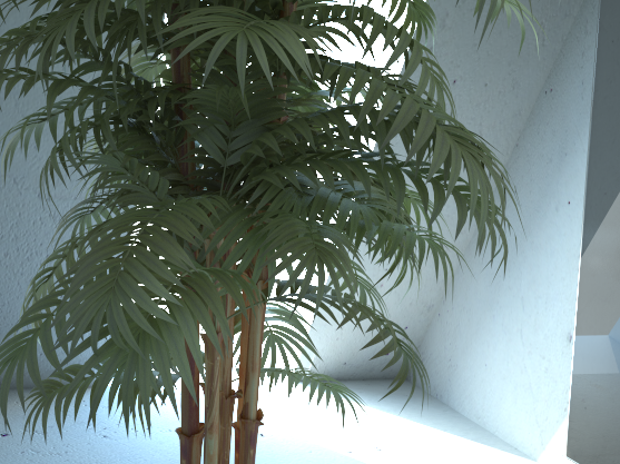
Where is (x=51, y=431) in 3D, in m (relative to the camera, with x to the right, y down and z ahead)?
(-0.75, 0.58, 2.83)

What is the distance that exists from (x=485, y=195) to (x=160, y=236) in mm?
357

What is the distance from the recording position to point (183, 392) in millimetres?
1492

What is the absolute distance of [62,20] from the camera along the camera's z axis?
1.25m

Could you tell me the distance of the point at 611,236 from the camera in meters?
2.55

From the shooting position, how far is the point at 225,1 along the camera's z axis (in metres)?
1.44

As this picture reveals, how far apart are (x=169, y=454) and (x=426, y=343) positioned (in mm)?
1167

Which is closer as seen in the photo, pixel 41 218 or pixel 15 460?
pixel 15 460

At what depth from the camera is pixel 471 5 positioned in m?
2.59

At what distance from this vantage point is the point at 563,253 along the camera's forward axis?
2.75 meters

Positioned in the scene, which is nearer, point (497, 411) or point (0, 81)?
point (0, 81)

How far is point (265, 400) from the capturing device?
3298 mm

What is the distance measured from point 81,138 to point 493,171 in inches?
24.9

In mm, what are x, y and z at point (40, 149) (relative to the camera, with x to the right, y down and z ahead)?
(-719, -220, 2582)

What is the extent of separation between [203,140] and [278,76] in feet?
0.45

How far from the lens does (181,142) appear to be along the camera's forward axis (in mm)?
1453

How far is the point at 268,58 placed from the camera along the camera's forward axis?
128cm

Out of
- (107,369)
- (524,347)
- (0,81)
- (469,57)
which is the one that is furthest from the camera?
(524,347)

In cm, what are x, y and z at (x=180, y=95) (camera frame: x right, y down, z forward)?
(-18, -19, 135)

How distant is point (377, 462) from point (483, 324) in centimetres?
63

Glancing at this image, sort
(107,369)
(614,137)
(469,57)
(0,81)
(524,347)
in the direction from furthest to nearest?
(524,347) → (469,57) → (614,137) → (0,81) → (107,369)

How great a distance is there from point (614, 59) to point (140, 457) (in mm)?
1608

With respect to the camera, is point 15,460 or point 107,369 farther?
point 15,460
